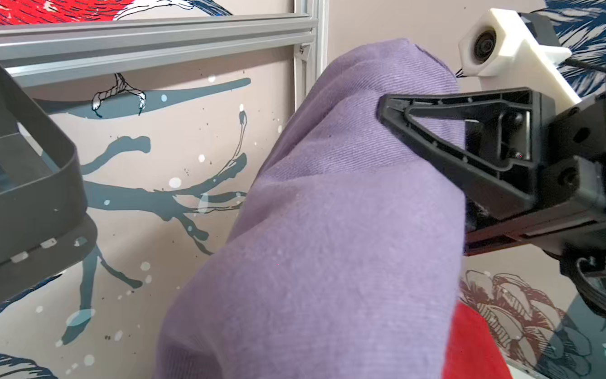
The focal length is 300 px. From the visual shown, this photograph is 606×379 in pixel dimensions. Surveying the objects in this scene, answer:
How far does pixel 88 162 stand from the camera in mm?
309

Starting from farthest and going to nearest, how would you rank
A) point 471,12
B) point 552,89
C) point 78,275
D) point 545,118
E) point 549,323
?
point 549,323 > point 471,12 > point 78,275 > point 552,89 > point 545,118

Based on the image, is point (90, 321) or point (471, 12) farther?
point (471, 12)

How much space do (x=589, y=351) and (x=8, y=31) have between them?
2.374 feet

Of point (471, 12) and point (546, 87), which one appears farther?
point (471, 12)

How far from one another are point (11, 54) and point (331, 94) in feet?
0.685

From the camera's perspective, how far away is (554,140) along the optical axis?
0.514ft

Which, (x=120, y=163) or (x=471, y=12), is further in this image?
(x=471, y=12)

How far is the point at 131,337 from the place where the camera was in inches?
15.73

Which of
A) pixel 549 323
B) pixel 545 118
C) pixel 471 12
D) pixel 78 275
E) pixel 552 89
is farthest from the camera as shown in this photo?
pixel 549 323

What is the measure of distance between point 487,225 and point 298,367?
14.4 centimetres

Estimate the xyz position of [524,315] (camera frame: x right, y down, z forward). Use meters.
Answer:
(0.333, 0.179, 0.488)

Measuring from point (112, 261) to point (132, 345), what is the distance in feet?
0.418

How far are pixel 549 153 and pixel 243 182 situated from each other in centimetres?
43.2

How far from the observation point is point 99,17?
278 millimetres

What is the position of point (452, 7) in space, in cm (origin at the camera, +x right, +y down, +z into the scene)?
(18.0, -20.7, 38.8)

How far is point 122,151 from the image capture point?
1.102 ft

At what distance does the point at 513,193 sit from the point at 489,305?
45.5 cm

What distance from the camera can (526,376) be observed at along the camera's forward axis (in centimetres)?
45.2

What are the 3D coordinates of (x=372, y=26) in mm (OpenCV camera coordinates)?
(97, -217, 447)

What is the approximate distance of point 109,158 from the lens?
326 mm

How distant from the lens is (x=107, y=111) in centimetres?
31.0

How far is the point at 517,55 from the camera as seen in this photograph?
19.9 cm
